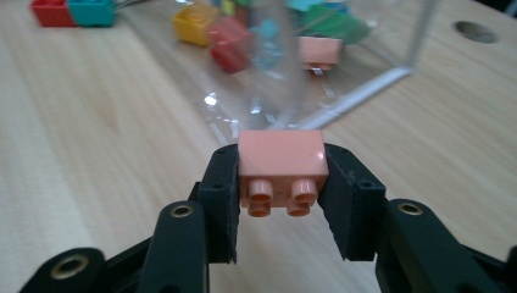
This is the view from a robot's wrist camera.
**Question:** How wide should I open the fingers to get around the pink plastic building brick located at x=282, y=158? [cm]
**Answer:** 2.6 centimeters

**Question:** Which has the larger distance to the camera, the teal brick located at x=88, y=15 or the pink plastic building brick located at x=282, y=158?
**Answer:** the teal brick

